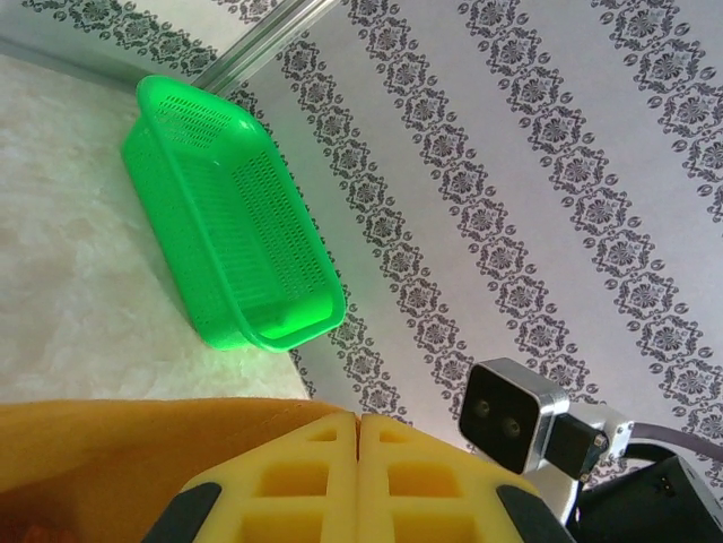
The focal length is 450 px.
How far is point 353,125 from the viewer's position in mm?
682

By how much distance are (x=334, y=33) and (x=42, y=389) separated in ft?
1.985

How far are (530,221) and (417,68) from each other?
269mm

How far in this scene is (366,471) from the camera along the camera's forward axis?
0.068 m

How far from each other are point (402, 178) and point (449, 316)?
0.705 ft

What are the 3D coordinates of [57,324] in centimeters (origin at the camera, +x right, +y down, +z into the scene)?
(-27.5, 4.5, 40.7)

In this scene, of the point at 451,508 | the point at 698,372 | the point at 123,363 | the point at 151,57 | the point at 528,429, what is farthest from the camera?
the point at 151,57

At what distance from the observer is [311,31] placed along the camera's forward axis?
692mm

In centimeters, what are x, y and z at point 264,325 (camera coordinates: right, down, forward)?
(-12.8, 7.2, 64.2)

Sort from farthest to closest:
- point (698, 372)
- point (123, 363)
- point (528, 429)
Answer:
1. point (698, 372)
2. point (123, 363)
3. point (528, 429)

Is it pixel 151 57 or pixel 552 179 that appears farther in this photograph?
pixel 151 57

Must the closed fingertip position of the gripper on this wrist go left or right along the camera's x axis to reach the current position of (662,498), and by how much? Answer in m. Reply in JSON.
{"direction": "right", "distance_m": 0.155}

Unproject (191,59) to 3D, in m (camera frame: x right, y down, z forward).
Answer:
(-0.256, -0.339, 0.694)

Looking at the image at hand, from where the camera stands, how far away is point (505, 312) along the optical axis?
622mm

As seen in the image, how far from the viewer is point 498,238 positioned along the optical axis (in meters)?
0.614

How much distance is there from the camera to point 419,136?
0.643 metres

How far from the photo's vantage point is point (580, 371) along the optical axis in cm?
59.1

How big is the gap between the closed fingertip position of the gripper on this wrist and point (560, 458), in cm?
14.0

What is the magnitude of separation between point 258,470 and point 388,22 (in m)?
0.701

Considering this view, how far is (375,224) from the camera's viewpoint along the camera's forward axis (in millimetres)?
685

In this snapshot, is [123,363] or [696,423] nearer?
[123,363]

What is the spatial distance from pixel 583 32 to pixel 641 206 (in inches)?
8.94

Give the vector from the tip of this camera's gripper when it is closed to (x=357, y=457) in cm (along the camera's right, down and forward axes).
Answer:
(0.0, -0.5, -2.2)

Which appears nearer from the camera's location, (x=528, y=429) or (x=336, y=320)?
(x=528, y=429)

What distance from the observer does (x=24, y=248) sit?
1.355 feet

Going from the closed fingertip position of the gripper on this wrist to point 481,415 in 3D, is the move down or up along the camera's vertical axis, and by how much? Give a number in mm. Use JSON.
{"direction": "down", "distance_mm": 33}
